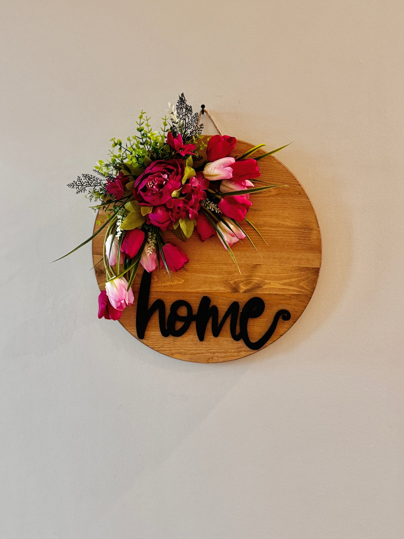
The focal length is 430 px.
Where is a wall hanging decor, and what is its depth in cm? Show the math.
Location: (200, 240)
Endpoints: (129, 137), (271, 341)
Size in pixels = sqrt((271 - 129)**2 + (341 - 137)**2) = 249 px
Actual size ~ 40.1 cm
Depth = focal length * actual size / size in pixels = 430 * 40.1 / 249 = 69.2 cm
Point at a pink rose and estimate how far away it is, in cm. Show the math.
Location: (159, 182)
Endpoints: (138, 200), (182, 162)
Size in pixels = sqrt((182 - 138)**2 + (200 - 162)**2) = 58 px
Actual size ~ 8.2 cm
Depth = focal length * actual size / size in pixels = 430 * 8.2 / 58 = 60.8 cm
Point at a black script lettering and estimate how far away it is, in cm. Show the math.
Location: (203, 316)
Endpoints: (136, 309), (289, 319)
Size in pixels = sqrt((289 - 136)**2 + (319 - 309)**2) = 153 px
Actual size ~ 25.0 cm
Depth = focal length * actual size / size in pixels = 430 * 25.0 / 153 = 70.3 cm
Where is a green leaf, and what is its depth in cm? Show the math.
Location: (250, 190)
Endpoints: (220, 194), (288, 185)
Size in pixels = sqrt((288 - 220)**2 + (194 - 185)**2) = 69 px
Actual size ~ 10.1 cm
Depth = focal length * actual size / size in pixels = 430 * 10.1 / 69 = 62.9 cm
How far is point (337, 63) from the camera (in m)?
0.71
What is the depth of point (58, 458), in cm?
78.5
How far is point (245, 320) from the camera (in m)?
0.69
